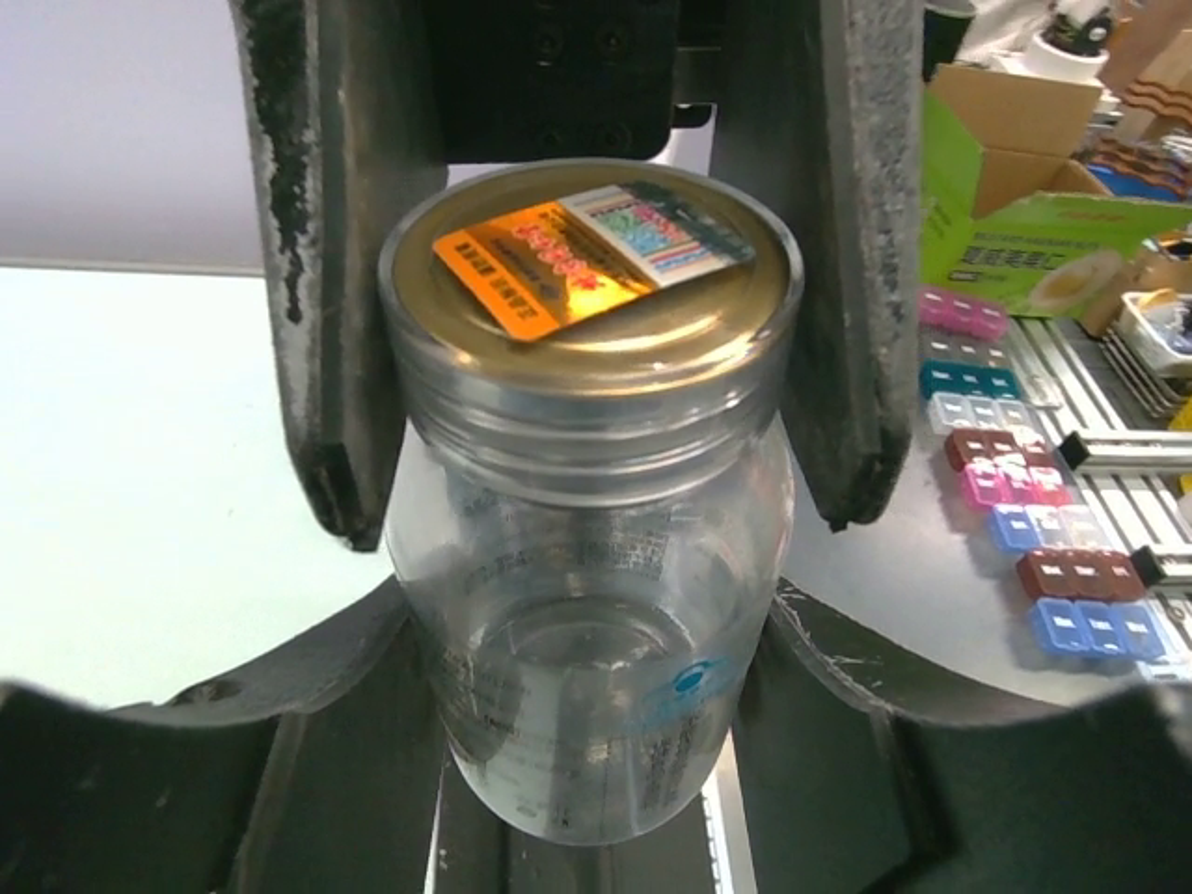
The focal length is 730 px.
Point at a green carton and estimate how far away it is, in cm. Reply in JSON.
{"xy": [1025, 231], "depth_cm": 69.5}
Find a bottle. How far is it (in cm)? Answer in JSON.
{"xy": [589, 520], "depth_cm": 7.5}
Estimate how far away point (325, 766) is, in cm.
7.5
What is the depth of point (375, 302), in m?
0.08
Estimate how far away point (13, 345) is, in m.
0.61
